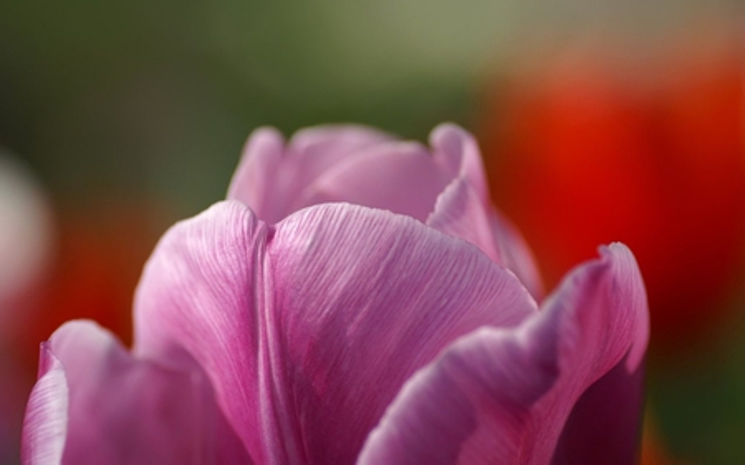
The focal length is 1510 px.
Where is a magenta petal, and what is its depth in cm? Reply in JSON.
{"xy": [313, 318], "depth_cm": 13.7}
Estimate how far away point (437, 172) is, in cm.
17.2
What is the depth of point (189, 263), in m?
0.15
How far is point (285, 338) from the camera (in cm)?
13.9
